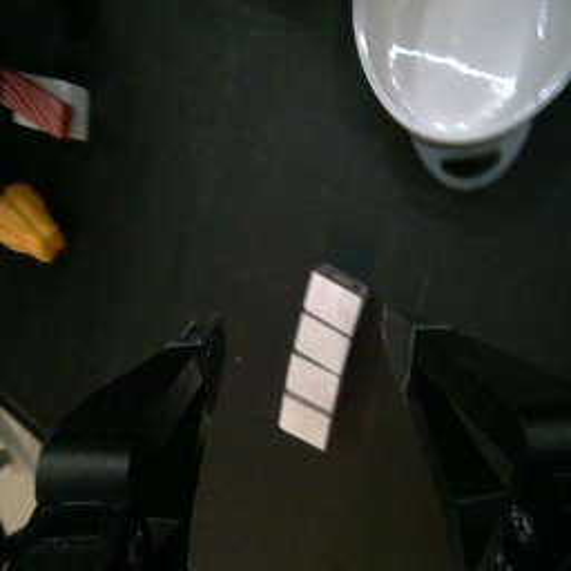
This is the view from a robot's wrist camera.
A string stretched from the point at (101,246) to the point at (286,543) would measure 276 millimeters.
A string stretched from the point at (235,362) to the point at (23,317) would measure 287 millimeters.
A string stretched from the point at (103,170) to the point at (152,54) would measure 98 millimeters.
The point at (235,362) is at a depth of 306 millimeters.
